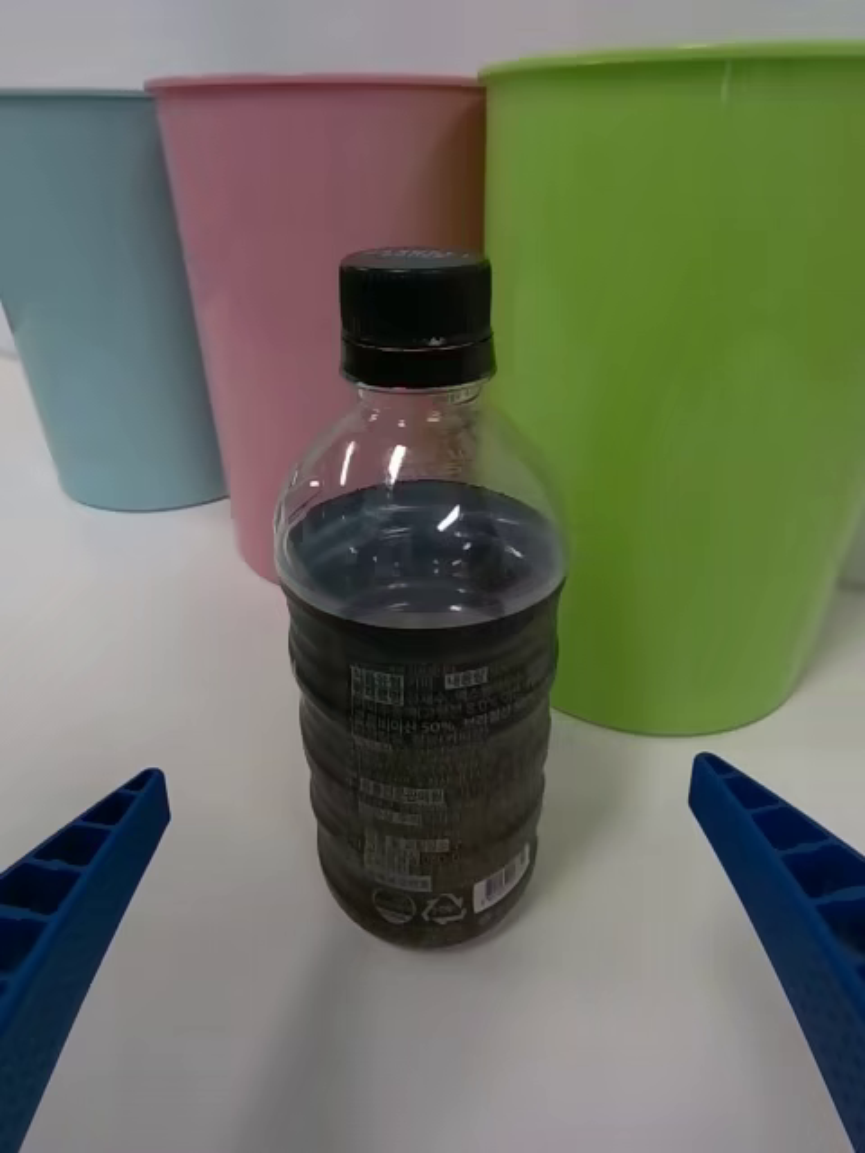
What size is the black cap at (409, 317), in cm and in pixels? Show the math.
Actual size ~ 2.8 cm
Endpoints: (343, 317), (489, 317)
Size in the image = 489 - 343 = 146 px
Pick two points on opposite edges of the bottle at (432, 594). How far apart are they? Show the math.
Actual size ~ 6.0 cm
Endpoints: (291, 615), (562, 575)
Size in the image = sqrt((562 - 291)**2 + (615 - 575)**2) = 274 px
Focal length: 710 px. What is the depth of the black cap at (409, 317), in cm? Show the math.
Distance from the camera = focal length * actual size / size in the image = 710 * 2.8 / 146 = 13.6 cm
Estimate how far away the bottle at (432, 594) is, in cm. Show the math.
Distance from the camera = focal length * actual size / size in the image = 710 * 6.0 / 274 = 15.5 cm
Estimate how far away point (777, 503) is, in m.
0.227
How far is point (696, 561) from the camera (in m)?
0.238
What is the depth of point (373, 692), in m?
0.153
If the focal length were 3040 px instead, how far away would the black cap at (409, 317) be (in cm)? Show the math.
Distance from the camera = focal length * actual size / size in the image = 3040 * 2.8 / 146 = 58.3 cm
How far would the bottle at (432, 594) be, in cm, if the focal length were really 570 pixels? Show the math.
Distance from the camera = focal length * actual size / size in the image = 570 * 6.0 / 274 = 12.5 cm
